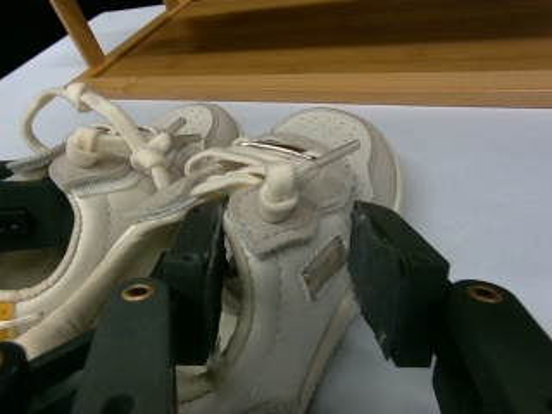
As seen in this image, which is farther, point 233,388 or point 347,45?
point 347,45

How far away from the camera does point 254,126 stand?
235 mm

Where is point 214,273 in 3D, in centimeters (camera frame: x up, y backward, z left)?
(-1.4, -7.7, 1.3)

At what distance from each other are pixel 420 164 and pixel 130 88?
9.18 inches

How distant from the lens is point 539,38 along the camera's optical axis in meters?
0.23

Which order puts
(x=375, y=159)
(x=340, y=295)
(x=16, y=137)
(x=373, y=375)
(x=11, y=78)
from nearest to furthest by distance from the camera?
(x=340, y=295)
(x=373, y=375)
(x=375, y=159)
(x=16, y=137)
(x=11, y=78)

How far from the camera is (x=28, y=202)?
10.0cm

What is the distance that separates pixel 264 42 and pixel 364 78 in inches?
4.67

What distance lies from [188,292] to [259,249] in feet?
0.07

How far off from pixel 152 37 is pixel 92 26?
172 mm

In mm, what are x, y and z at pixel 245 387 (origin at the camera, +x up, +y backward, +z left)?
(-39, -81, 7)

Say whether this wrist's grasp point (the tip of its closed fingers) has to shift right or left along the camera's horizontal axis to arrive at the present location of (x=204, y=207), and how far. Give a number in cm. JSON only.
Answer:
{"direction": "left", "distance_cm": 2.1}

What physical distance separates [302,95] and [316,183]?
0.482ft

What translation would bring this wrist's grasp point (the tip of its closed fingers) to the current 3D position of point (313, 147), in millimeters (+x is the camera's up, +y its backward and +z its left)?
(27, -20, -11)

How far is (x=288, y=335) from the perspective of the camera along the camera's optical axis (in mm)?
88

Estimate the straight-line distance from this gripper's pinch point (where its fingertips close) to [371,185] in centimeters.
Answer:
4.3

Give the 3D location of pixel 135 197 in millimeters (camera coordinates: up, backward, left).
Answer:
(3, -119, 46)

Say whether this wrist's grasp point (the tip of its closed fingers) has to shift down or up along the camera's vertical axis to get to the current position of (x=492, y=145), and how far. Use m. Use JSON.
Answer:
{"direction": "up", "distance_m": 0.035}

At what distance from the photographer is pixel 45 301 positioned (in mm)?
90

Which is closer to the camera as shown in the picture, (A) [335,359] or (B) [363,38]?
(A) [335,359]

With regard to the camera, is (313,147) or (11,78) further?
(11,78)

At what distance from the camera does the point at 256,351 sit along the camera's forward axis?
8.2 cm

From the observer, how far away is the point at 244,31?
33.6 cm

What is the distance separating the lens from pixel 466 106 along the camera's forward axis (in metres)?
0.20

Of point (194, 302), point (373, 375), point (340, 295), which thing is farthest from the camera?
point (373, 375)

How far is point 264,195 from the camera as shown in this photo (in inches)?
3.49

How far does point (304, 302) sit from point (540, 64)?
206 millimetres
